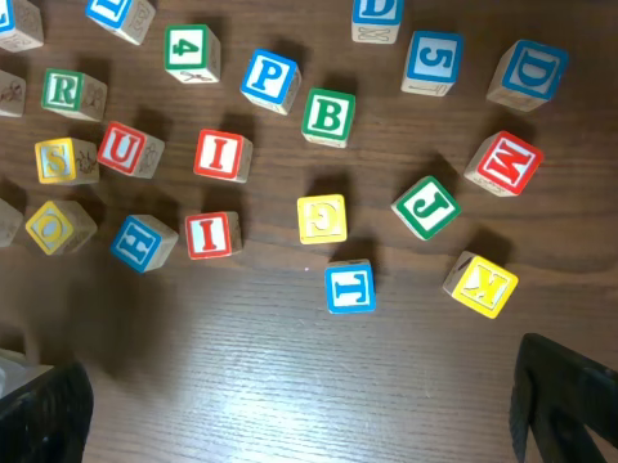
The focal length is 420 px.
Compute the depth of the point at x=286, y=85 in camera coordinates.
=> 0.27 metres.
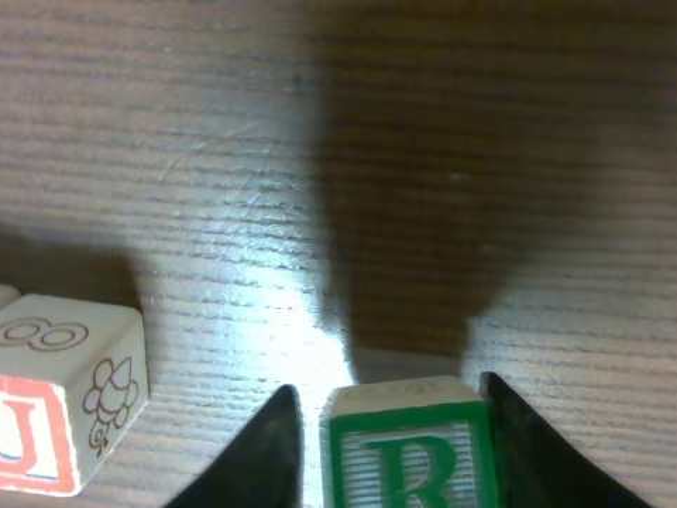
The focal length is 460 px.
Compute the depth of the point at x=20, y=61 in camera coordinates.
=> 0.10 metres.
